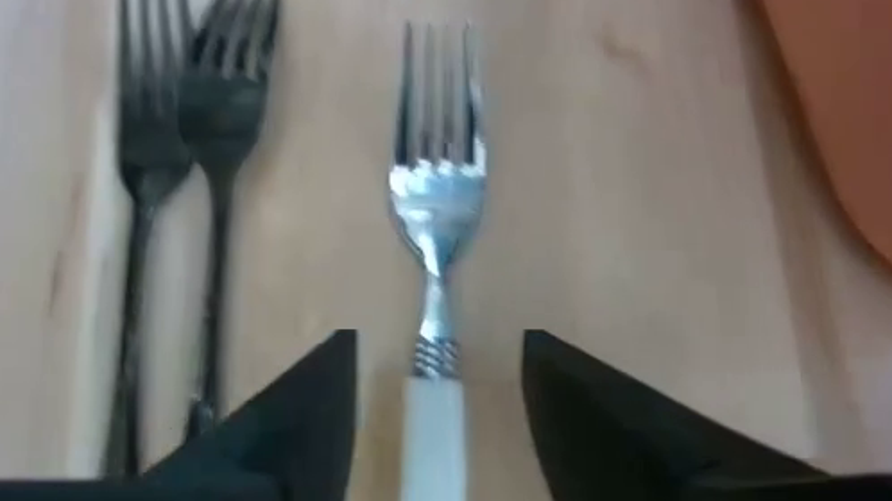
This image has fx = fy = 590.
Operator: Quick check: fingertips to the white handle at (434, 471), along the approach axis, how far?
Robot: 0.5 cm.
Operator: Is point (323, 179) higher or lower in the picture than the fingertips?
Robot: Higher.
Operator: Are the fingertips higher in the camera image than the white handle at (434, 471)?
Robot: Yes.
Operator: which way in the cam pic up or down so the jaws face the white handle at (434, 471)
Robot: Down.
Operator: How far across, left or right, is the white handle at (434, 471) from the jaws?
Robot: Left by 0.2 cm.
